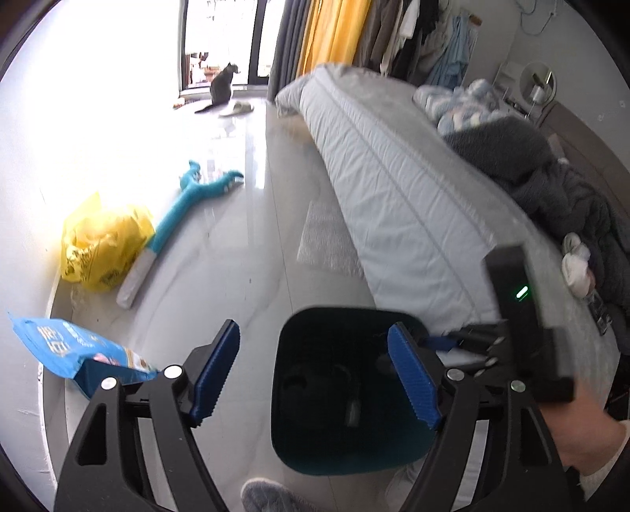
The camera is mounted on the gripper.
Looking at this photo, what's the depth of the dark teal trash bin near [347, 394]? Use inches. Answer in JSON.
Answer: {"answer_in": 18.8}
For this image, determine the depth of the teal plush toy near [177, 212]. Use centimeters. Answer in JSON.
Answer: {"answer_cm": 68.7}
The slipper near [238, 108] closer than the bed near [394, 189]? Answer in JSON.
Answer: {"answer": false}
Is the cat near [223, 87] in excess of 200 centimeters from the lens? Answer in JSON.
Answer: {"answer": false}
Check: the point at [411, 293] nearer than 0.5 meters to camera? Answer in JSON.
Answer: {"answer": true}
